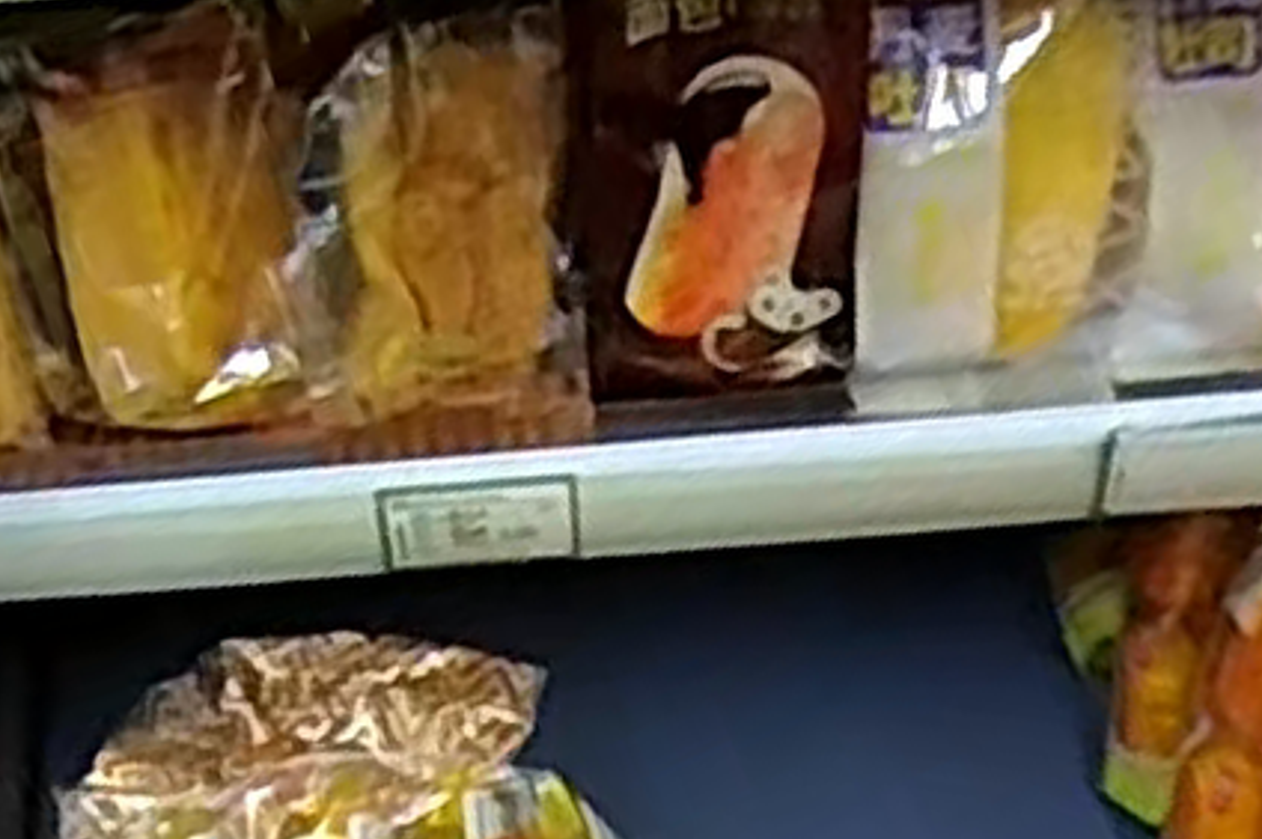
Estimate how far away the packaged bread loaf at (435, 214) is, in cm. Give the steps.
Edges: (435, 20), (435, 410)
Physical size ~ 11.3 cm
Size in the image = 410 - 20 = 390 px
Focal length ~ 1950 px
Distance from the camera = focal length * physical size / size in the image = 1950 * 11.3 / 390 = 56.5 cm
